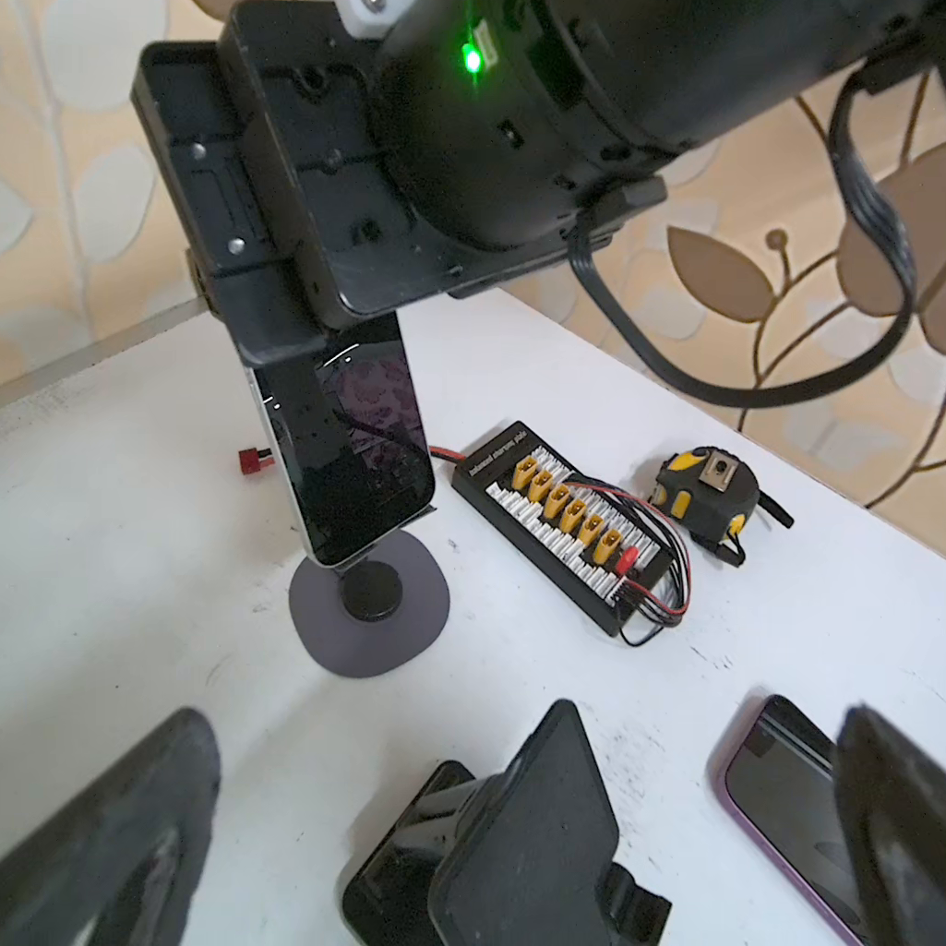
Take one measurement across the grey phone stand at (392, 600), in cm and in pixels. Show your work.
Actual size ≈ 8.3 cm
Opposite edges: (296, 631), (447, 584)
Size in pixels = √((447 − 296)² + (631 − 584)²) = 158 px
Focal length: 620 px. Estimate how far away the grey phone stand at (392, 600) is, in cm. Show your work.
Distance = focal length × actual size ÷ size in pixels = 620 × 8.3 ÷ 158 = 32.6 cm
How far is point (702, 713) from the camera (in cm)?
34.4
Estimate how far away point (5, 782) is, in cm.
25.3
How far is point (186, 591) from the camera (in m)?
0.32
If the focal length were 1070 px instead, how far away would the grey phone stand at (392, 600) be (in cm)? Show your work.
Distance = focal length × actual size ÷ size in pixels = 1070 × 8.3 ÷ 158 = 56.2 cm
